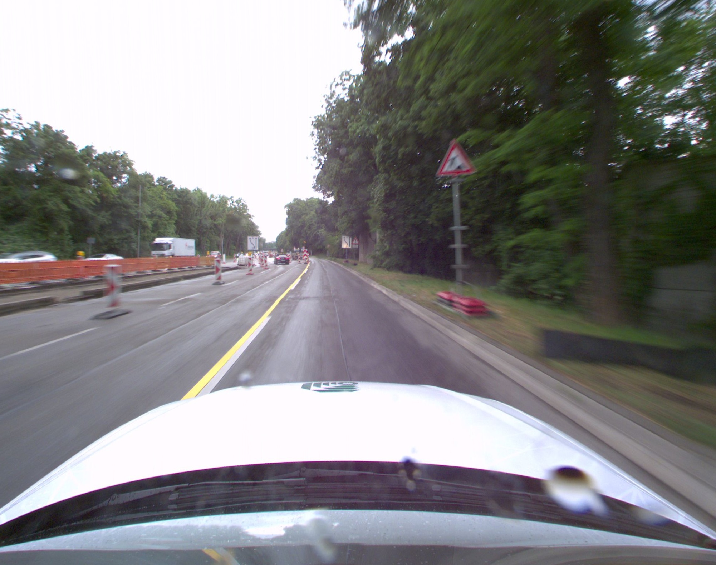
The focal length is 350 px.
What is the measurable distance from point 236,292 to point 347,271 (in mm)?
13494

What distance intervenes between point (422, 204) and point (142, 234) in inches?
1596

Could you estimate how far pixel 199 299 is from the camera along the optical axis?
1100 centimetres

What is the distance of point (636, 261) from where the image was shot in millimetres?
9053

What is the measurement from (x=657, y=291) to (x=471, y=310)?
5064mm

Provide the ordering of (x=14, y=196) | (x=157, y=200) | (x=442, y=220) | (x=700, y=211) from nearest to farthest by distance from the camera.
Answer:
(x=700, y=211) < (x=442, y=220) < (x=14, y=196) < (x=157, y=200)

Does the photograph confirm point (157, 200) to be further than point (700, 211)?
Yes

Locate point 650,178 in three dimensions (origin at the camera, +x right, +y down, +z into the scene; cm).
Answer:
(696, -251, 886)

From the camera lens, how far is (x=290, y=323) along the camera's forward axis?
750 centimetres

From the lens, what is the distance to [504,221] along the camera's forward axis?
13662 millimetres

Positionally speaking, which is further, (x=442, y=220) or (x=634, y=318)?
(x=442, y=220)

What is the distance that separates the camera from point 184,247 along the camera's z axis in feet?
160

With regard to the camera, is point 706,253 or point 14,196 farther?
point 14,196

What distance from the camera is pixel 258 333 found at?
661 cm

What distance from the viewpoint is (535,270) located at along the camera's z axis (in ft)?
39.7

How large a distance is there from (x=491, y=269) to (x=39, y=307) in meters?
18.2

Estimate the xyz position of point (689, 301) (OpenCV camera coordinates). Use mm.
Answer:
(7501, 370, 8789)

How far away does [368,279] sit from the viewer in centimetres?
1724

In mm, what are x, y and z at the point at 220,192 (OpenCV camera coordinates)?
(-29418, -18827, 69918)

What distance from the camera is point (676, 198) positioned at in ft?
28.7

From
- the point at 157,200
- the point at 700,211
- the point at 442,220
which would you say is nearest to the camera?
the point at 700,211

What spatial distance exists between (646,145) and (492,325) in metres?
10.0

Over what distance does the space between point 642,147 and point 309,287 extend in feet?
41.0
